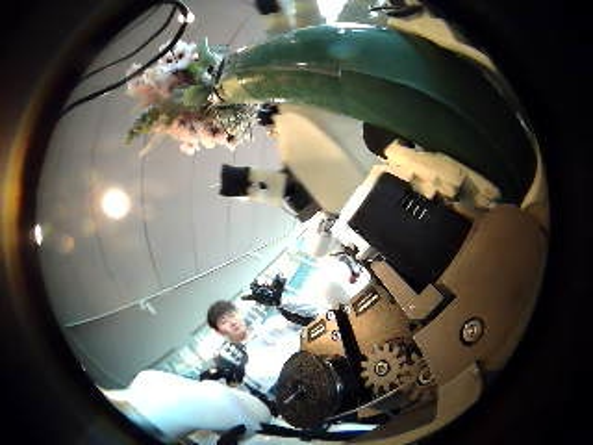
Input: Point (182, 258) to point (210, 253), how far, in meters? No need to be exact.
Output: 0.42 m
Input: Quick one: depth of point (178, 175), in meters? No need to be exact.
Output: 1.14 m
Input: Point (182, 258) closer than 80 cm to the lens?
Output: no
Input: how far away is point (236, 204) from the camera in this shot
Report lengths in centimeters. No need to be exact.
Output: 198 cm
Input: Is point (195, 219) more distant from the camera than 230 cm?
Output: no
